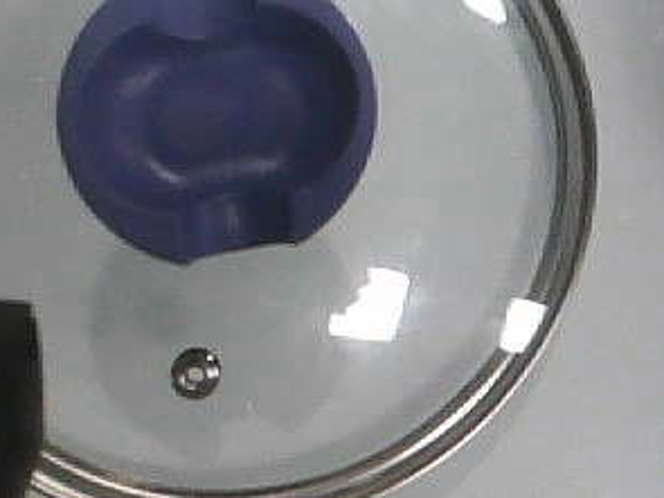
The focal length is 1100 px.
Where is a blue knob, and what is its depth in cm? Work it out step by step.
Location: (214, 102)
Edges: (58, 135), (374, 90)
Size in pixels = √((374 − 58)² + (135 − 90)²) = 319 px
Actual size ≈ 6.2 cm
Distance from the camera = focal length × actual size / size in pixels = 1100 × 6.2 / 319 = 21.4 cm
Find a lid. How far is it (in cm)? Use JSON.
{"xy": [313, 21], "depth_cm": 21.9}
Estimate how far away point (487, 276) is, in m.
0.267
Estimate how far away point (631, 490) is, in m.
0.259
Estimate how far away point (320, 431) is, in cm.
25.8
